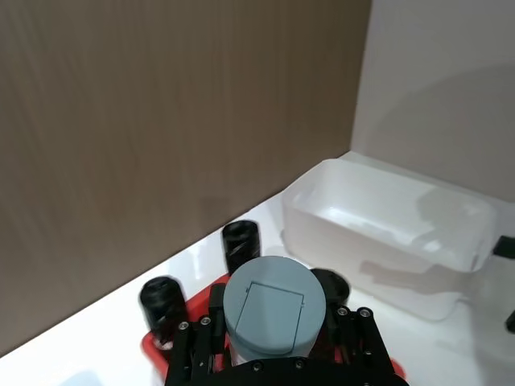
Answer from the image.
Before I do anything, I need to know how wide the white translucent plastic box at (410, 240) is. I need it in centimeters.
about 29.6 cm
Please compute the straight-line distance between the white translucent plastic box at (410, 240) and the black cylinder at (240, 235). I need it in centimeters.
about 38.5 cm
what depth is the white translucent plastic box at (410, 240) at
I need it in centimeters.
about 59.6 cm
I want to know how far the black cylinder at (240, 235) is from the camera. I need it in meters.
about 0.371 m
